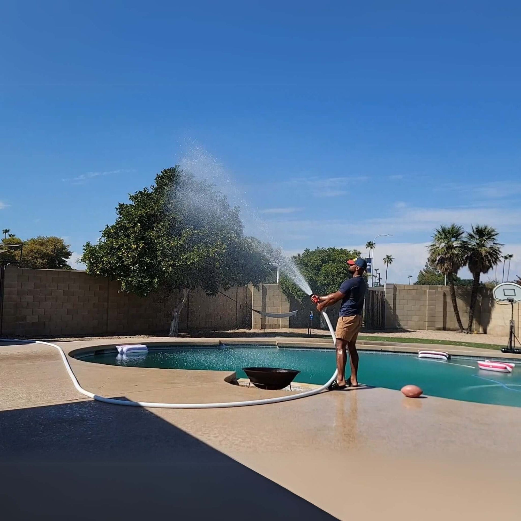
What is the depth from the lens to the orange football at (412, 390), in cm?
549.6
